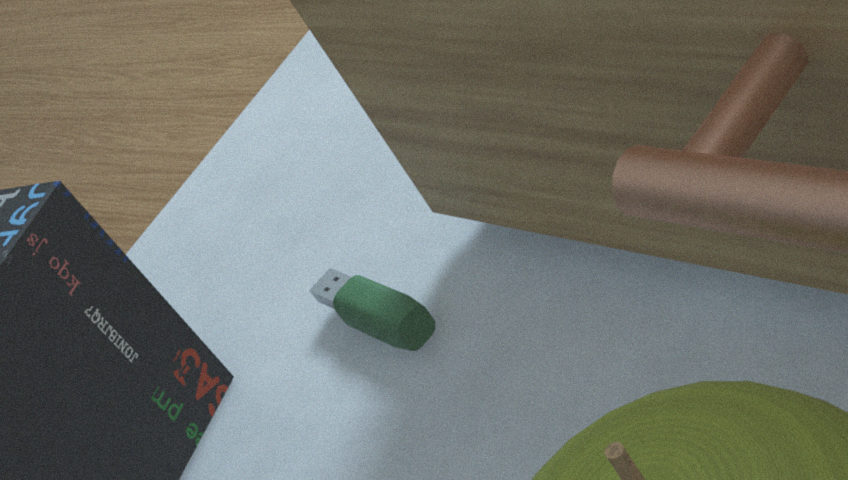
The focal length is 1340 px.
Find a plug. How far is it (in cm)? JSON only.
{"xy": [376, 309], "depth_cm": 31.3}
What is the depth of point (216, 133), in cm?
226.7
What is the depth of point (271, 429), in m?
0.320
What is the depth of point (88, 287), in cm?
30.4
